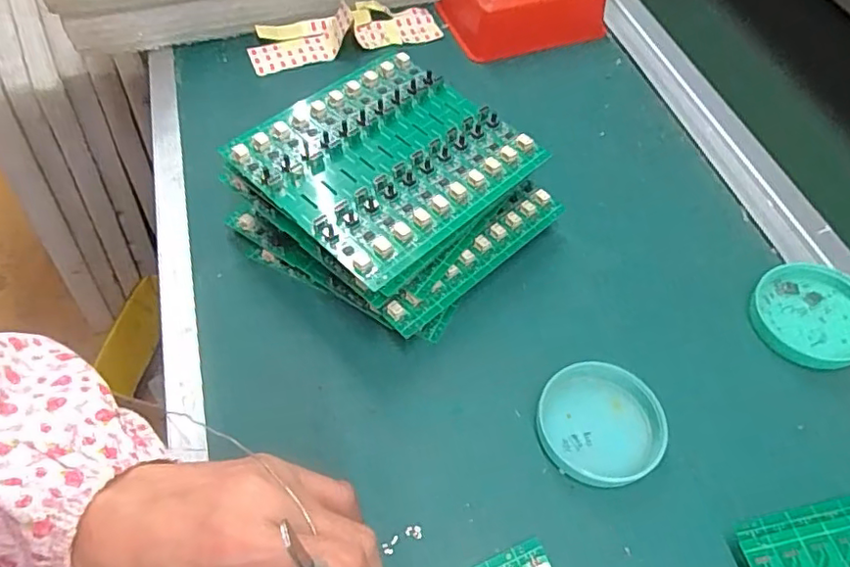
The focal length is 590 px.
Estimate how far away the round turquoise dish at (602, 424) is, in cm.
30.9
